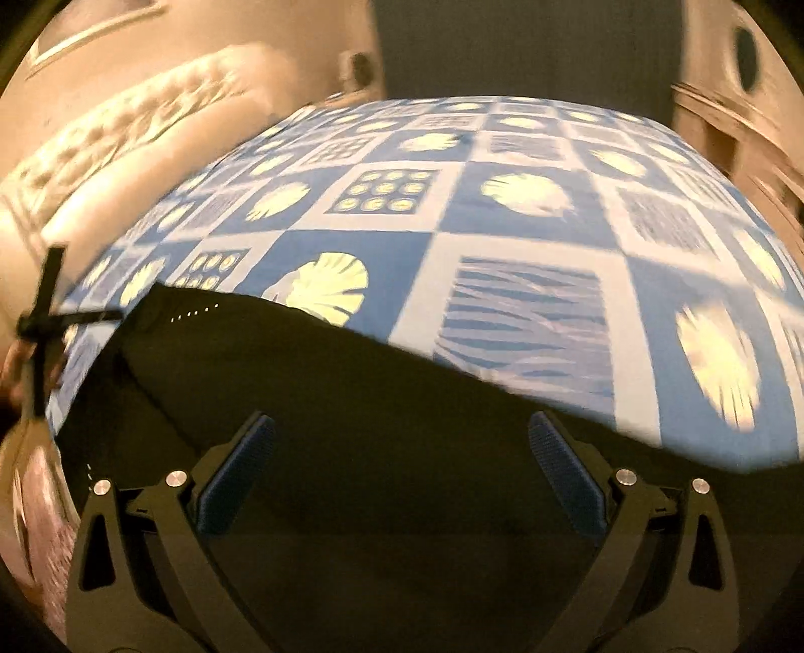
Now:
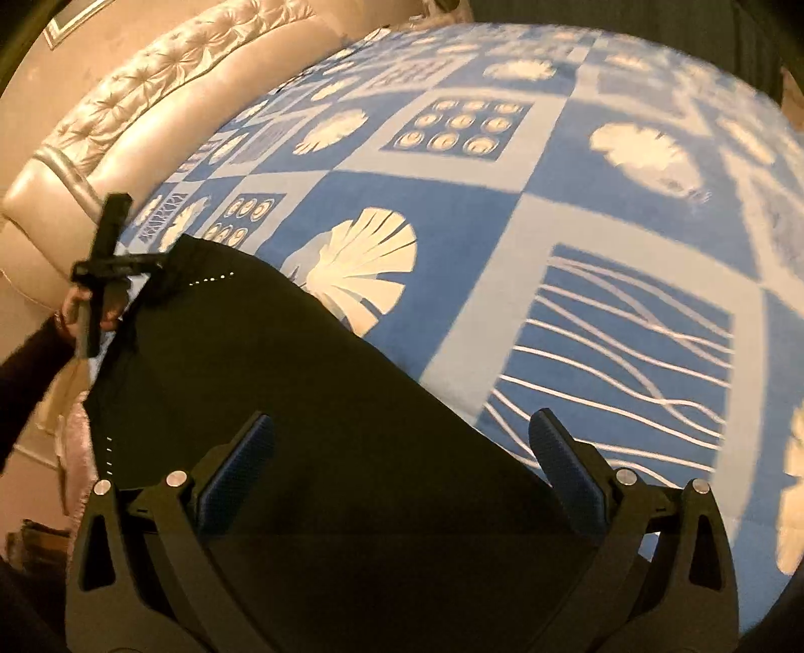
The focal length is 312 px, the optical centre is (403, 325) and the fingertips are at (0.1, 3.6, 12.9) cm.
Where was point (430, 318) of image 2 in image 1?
[385, 310]
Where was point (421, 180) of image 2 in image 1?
[361, 231]
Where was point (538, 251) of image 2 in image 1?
[450, 262]
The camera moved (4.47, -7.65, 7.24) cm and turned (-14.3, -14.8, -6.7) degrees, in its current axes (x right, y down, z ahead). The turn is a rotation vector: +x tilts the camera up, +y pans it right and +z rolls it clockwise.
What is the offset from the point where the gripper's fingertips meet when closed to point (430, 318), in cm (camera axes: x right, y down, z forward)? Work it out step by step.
Same point in image 1: (385, 310)
Lens distortion: small
Without the rotation = (385, 310) rotated by (14.3, 14.8, 6.7) degrees = (475, 231)
Shift in y = 231 - 318 = -87 px
Pixels from centre = 231 - 325 = -94 px
Depth = (focal length * move down - pixels from centre * move ahead) / shift = (312 * (-7.65) - (-94) * 7.24) / (-87) = (-2386.8 - (-680.56)) / (-87) = -1706.24 / (-87) = 19.6 cm
Right of the camera = (x - centre x) * depth / focal length = (430 - 403) * 19.6 / 312 = 1.7 cm
Down from the camera = (y - centre y) * depth / focal length = (318 - 325) * 19.6 / 312 = -0.4 cm
From the fingertips = (right, down, depth) - fingertips = (1.7, -0.4, 19.6) - (0.1, 3.6, 12.9) = (1.6, -4.0, 6.7) cm
Between the fingers? no
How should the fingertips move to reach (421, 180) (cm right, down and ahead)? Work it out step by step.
Same point in image 1: (361, 231)
Lens distortion: too large to triangulate
Estimated depth ≈ 27.1 cm
Right of the camera ≈ 1.7 cm
Down from the camera ≈ -13.8 cm
From the fingertips = (right, down, depth) - fingertips = (1.7, -13.8, 27.1) - (0.1, 3.6, 12.9) = (1.6, -17.4, 14.2) cm
Between the fingers? no
